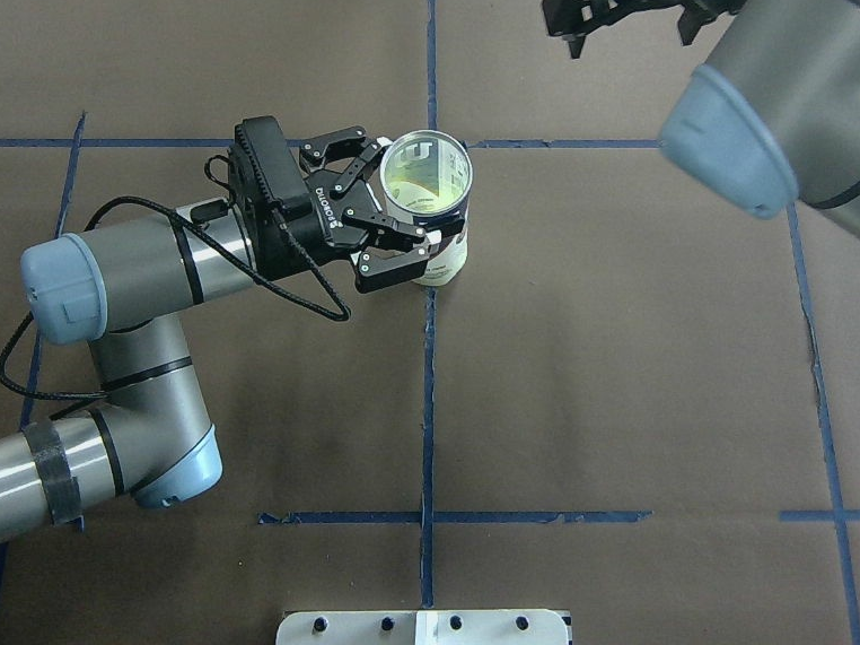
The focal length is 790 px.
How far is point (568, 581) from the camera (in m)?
0.737
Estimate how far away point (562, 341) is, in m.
0.819
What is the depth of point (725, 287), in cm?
84.1
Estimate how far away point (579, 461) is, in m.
0.780
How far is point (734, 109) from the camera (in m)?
0.372
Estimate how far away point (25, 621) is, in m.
0.718
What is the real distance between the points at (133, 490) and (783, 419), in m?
0.610
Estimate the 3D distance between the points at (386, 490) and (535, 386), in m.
0.179
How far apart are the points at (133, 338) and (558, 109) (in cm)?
52.3
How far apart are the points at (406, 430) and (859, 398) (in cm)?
45.8
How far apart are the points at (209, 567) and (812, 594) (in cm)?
56.2
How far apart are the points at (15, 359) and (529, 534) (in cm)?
54.9
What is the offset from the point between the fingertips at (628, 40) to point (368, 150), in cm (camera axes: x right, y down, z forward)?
-21.4, 8.5, 3.6
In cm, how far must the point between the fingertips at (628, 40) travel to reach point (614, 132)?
27.0
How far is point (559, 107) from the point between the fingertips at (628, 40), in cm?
27.6
